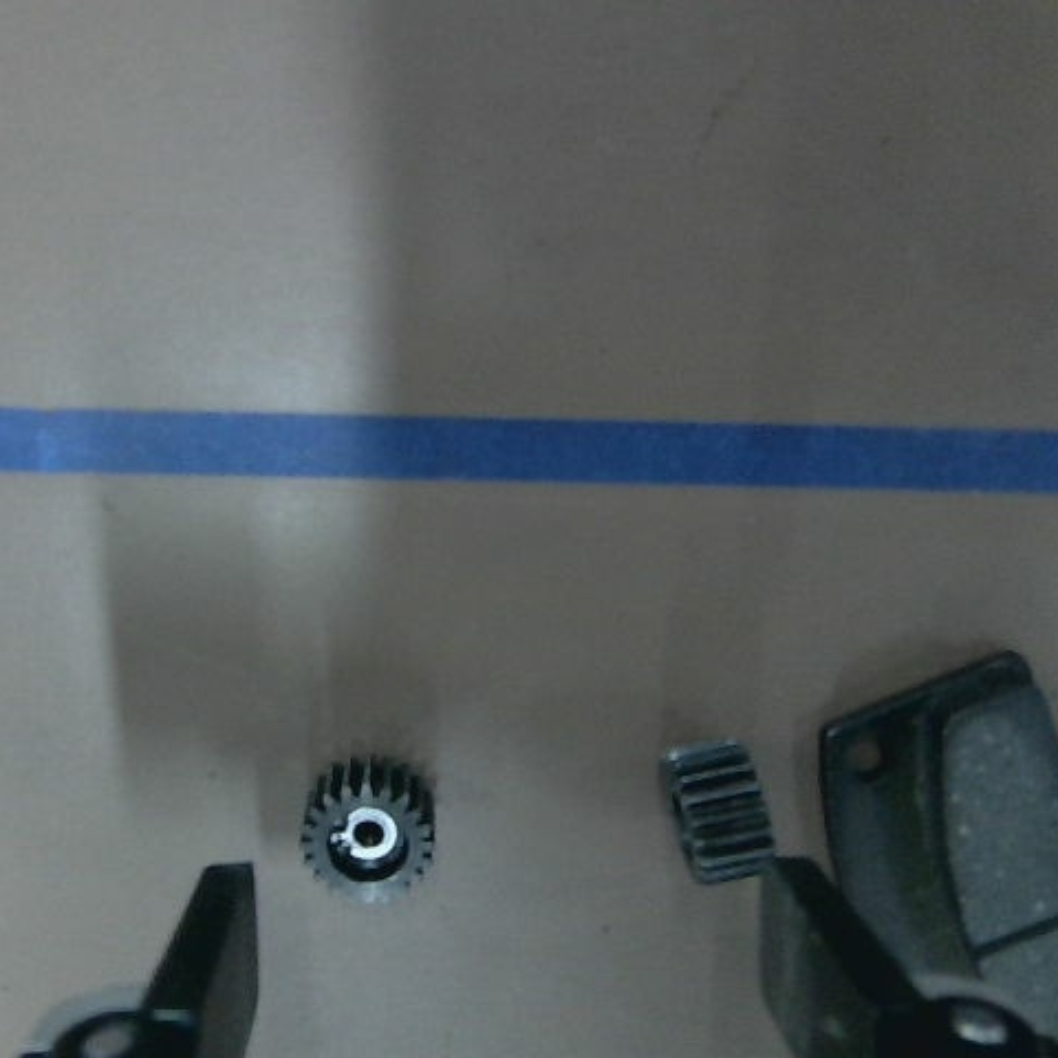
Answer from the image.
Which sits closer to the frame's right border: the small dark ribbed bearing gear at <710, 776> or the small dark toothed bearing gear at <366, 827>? The small dark ribbed bearing gear.
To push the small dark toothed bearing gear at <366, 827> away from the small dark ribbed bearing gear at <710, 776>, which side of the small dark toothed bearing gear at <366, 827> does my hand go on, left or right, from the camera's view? Right.
